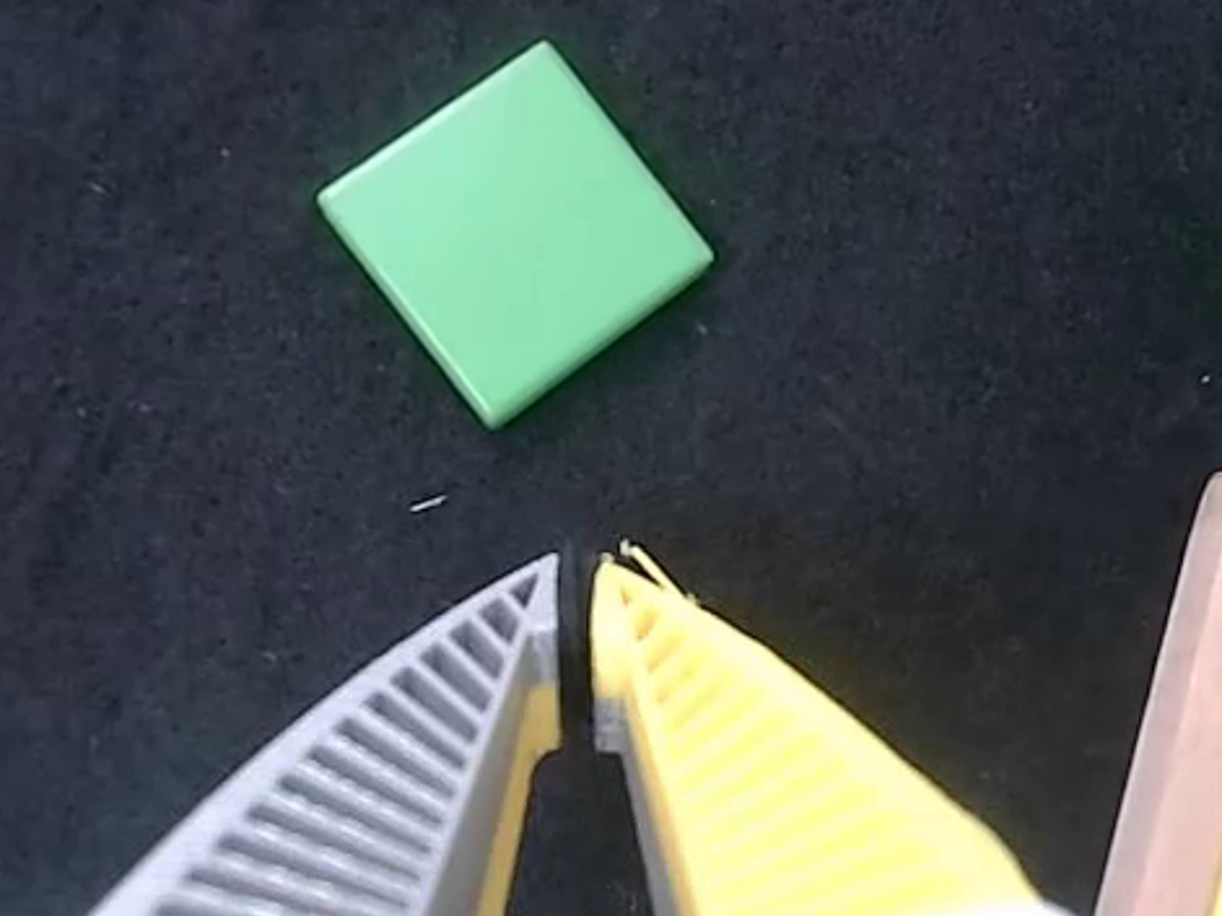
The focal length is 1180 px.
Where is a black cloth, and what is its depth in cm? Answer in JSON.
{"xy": [151, 14], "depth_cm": 14.9}
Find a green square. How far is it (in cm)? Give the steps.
Location: (515, 234)
Edge pixels: (428, 117), (606, 348)
Apparent span = √((606 - 428)² + (348 - 117)²) = 292 px
True span ≈ 3.5 cm
Depth = focal length × true span / apparent span = 1180 × 3.5 / 292 = 14.1 cm
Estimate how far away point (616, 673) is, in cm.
11.9
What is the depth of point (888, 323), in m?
0.155
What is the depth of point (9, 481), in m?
0.141
